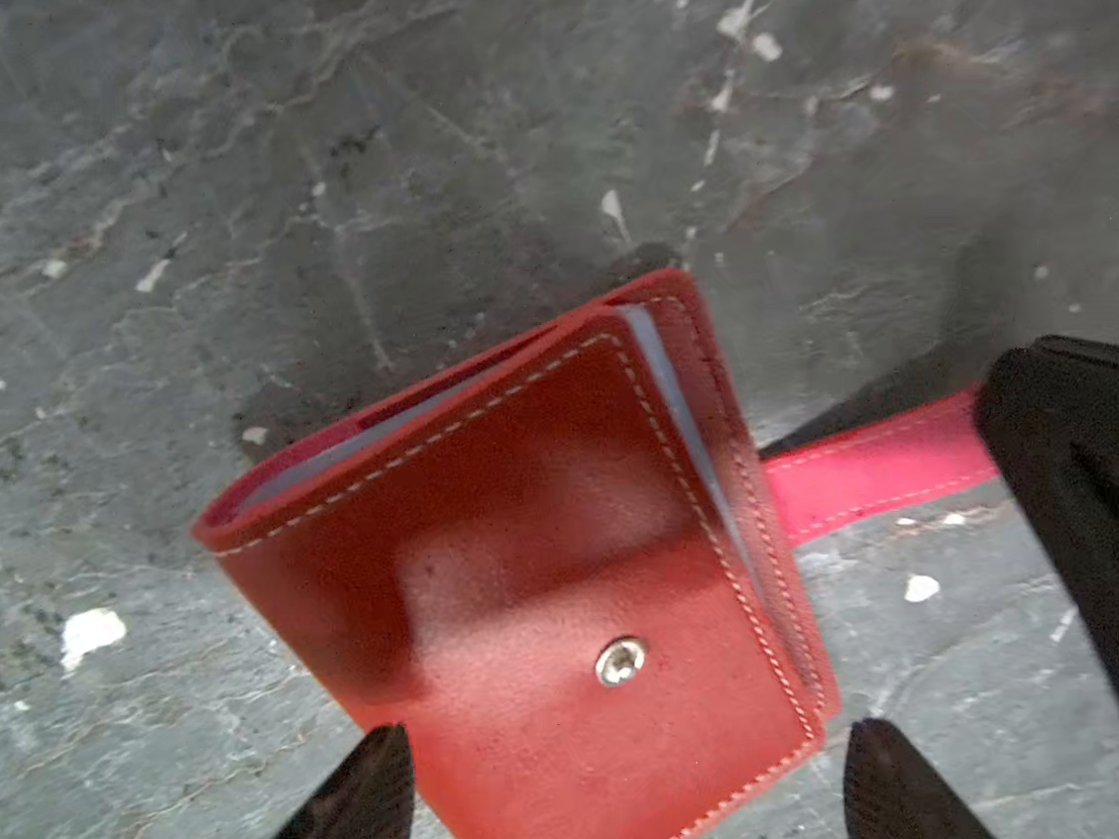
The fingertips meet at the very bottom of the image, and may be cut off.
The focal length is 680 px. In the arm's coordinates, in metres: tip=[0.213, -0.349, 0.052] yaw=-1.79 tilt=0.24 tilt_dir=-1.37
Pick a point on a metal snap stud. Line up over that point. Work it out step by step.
Metal snap stud: at (624, 655)
Going straight down, the gripper lands at: (600, 669)
Error right in the picture: about 0.004 m
Error up in the picture: about 0.001 m
Picture right, in the arm's axes = (cos(yaw), sin(yaw)) = (cos(-1.79), sin(-1.79)) = (-0.217, -0.976)
Picture up, in the arm's axes = (-sin(yaw), cos(yaw)) = (0.976, -0.217)
Move = error right * picture right + error up * picture up = 0.004 * (-0.217, -0.976) + 0.001 * (0.976, -0.217) = (0.000, -0.004) m
Target = tip + move = (0.213, -0.349) + (0.000, -0.004) = (0.213, -0.353) m
Distance to move = sqrt(0.000^2 + (-0.004)^2) = 0.004 m
Lined up before the move (within 0.02 m)? 0.004 < 0.02, so yes
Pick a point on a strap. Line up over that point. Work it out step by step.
Strap: at (912, 457)
Going straight down, the gripper lands at: (600, 669)
Error right in the picture: about 0.065 m
Error up in the picture: about 0.021 m
Picture right, in the arm's axes = (cos(yaw), sin(yaw)) = (cos(-1.79), sin(-1.79)) = (-0.217, -0.976)
Picture up, in the arm's axes = (-sin(yaw), cos(yaw)) = (0.976, -0.217)
Move = error right * picture right + error up * picture up = 0.065 * (-0.217, -0.976) + 0.021 * (0.976, -0.217) = (0.006, -0.068) m
Target = tip + move = (0.213, -0.349) + (0.006, -0.068) = (0.219, -0.417) m
Distance to move = sqrt(0.006^2 + (-0.068)^2) = 0.068 m
Lined up before the move (within 0.02 m)? 0.068 >= 0.02, so no
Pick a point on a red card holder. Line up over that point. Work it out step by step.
Red card holder: at (536, 512)
Going straight down, the gripper lands at: (600, 669)
Error right in the picture: about -0.010 m
Error up in the picture: about 0.030 m
Picture right, in the arm's axes = (cos(yaw), sin(yaw)) = (cos(-1.79), sin(-1.79)) = (-0.217, -0.976)
Picture up, in the arm's axes = (-sin(yaw), cos(yaw)) = (0.976, -0.217)
Move = error right * picture right + error up * picture up = -0.010 * (-0.217, -0.976) + 0.030 * (0.976, -0.217) = (0.031, 0.003) m
Target = tip + move = (0.213, -0.349) + (0.031, 0.003) = (0.244, -0.346) m
Distance to move = sqrt(0.031^2 + 0.003^2) = 0.031 m
Lined up before the move (within 0.02 m)? 0.031 >= 0.02, so no
